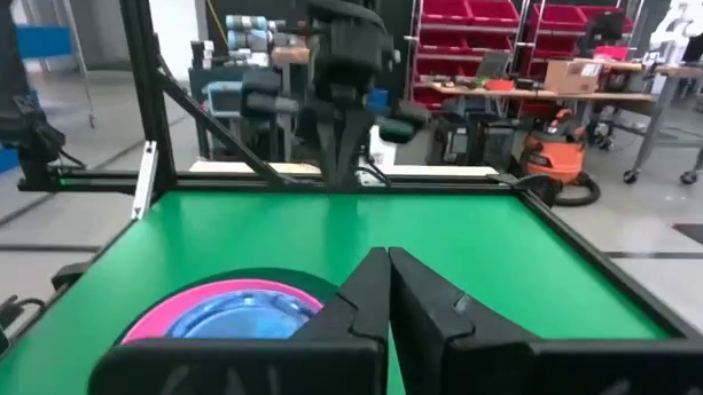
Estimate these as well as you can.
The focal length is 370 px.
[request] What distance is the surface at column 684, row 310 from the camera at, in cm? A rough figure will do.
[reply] The surface at column 684, row 310 appears at a camera distance of 169 cm.
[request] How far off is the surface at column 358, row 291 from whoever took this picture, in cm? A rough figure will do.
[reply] Along the camera's viewing axis, the surface at column 358, row 291 is 8 cm out.
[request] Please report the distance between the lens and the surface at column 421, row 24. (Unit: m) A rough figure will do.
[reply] The distance from the camera to the surface at column 421, row 24 is 3.78 m.
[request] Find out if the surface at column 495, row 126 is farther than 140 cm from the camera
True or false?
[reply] True.
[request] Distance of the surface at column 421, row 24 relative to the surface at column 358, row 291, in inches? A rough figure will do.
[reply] Between the surface at column 358, row 291 and the surface at column 421, row 24, the distance is 164 in.
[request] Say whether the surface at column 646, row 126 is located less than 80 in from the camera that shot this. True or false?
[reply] False.
